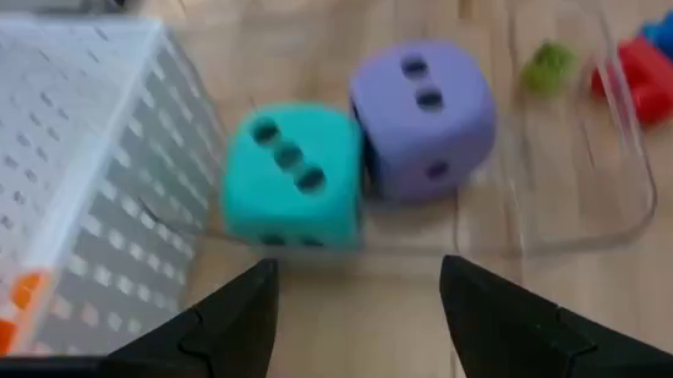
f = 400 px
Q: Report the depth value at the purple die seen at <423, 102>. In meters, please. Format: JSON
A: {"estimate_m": 0.249}
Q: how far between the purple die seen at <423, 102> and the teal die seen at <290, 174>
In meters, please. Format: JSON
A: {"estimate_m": 0.095}
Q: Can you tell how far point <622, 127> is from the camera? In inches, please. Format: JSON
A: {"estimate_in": 12.6}
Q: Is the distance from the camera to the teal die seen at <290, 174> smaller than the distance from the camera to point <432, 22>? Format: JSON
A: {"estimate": true}
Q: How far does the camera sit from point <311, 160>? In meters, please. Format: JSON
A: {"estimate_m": 0.230}
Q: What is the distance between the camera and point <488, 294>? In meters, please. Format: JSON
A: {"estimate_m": 0.080}
